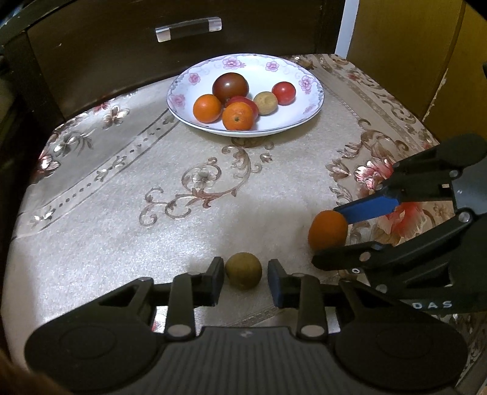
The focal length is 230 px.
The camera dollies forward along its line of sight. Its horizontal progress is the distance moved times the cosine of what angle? roughly 58°
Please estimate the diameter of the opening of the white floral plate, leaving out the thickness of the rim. roughly 17.3 centimetres
